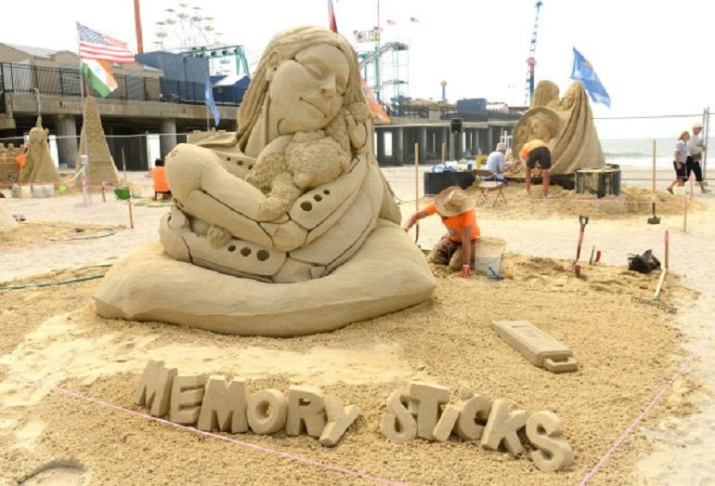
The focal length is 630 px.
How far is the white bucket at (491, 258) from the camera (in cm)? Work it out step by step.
Endpoints: (492, 237), (492, 276)
Physical size ≈ 37.7 cm
Size in pixels = 276 − 237 = 39 px
Depth = focal length × physical size ÷ size in pixels = 630 × 37.7 ÷ 39 = 609.0 cm
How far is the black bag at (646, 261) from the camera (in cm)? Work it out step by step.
Endpoints: (627, 262), (660, 262)
Physical size ≈ 32.4 cm
Size in pixels = 660 − 627 = 33 px
Depth = focal length × physical size ÷ size in pixels = 630 × 32.4 ÷ 33 = 618.5 cm
